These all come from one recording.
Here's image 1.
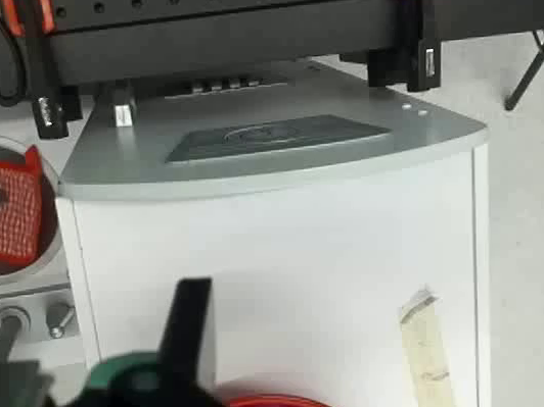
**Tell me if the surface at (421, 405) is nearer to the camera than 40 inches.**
Yes.

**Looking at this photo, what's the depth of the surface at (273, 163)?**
I'd estimate 17.4 inches.

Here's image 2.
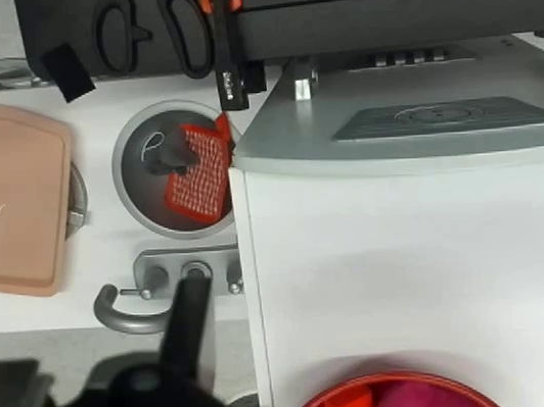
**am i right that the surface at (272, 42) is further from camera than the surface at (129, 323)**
No.

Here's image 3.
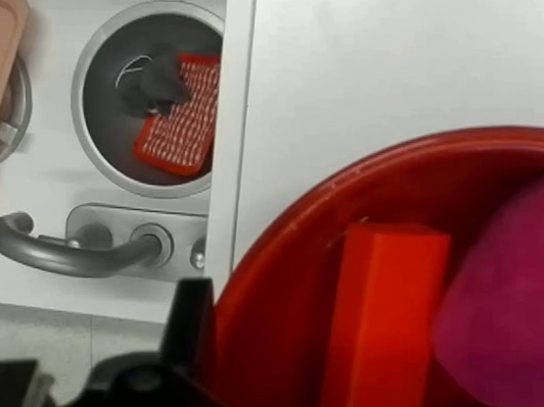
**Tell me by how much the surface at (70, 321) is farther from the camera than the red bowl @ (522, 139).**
The gap is 37.1 inches.

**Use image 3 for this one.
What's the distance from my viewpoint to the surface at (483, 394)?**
The camera is 8.5 inches from the surface at (483, 394).

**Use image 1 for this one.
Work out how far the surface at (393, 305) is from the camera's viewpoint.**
Somewhere near 18.6 inches.

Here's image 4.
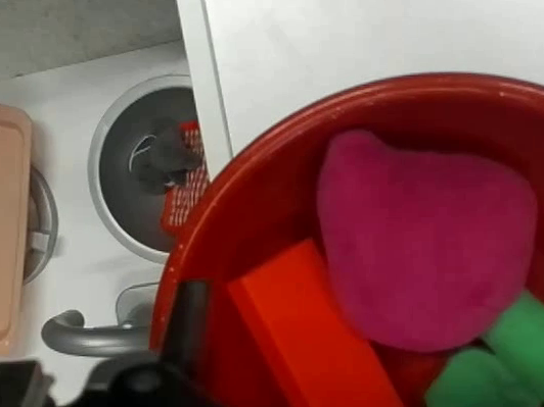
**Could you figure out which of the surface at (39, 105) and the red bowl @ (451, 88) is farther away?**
It's the surface at (39, 105).

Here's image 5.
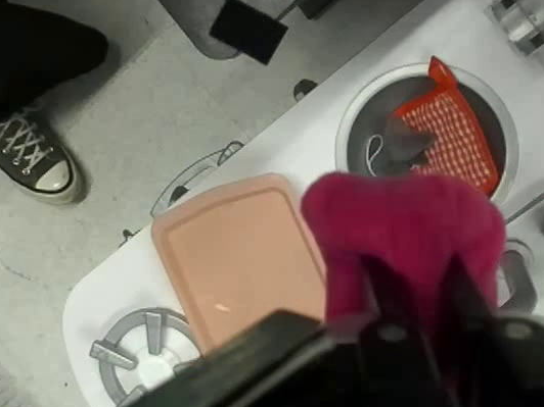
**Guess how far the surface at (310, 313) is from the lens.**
Estimated at 28.5 inches.

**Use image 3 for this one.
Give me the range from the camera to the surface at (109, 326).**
It's roughly 44.1 inches from the lens.

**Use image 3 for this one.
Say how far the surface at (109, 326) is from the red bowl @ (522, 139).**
My estimate is 39.4 inches.

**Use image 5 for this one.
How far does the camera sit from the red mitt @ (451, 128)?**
The depth is 27.1 inches.

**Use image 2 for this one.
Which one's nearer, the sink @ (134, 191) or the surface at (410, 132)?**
Pretty sure it's the surface at (410, 132).

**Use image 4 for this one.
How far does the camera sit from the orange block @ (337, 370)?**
I'd estimate 8.6 inches.

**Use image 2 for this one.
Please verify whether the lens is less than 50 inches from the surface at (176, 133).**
Yes.

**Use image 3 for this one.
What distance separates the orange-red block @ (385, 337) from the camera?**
Roughly 8.4 inches.

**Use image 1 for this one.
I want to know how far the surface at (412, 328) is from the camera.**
About 18.8 inches from the camera.

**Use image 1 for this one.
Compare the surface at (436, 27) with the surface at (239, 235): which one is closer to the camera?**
The closer one is the surface at (239, 235).

